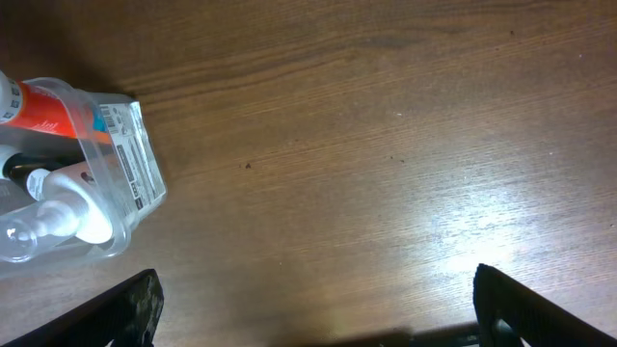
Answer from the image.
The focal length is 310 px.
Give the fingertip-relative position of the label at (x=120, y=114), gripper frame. 16.0 centimeters to the left, 0.6 centimeters up, 19.1 centimeters forward
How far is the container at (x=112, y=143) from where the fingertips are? 21.7 centimeters
